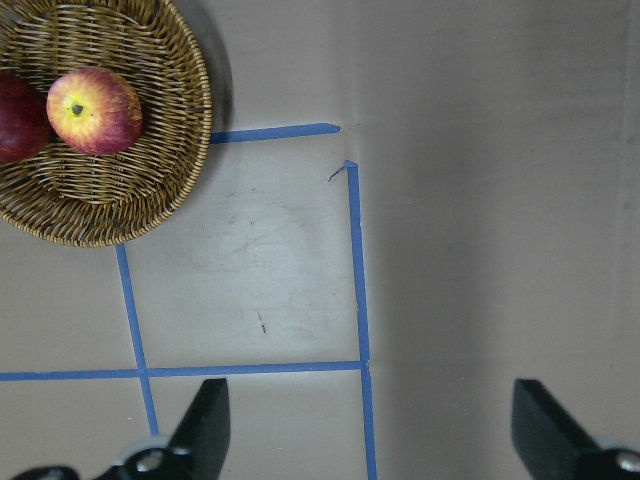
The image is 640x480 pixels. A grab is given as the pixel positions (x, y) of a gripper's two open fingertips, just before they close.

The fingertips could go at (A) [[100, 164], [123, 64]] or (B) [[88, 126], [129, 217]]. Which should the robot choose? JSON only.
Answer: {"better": "A", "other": "finger_hits_object"}

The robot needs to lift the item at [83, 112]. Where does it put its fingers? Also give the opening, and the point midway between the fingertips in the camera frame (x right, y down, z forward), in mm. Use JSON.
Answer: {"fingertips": [[97, 57], [102, 164]], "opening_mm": 90, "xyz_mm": [-195, -110, 401]}

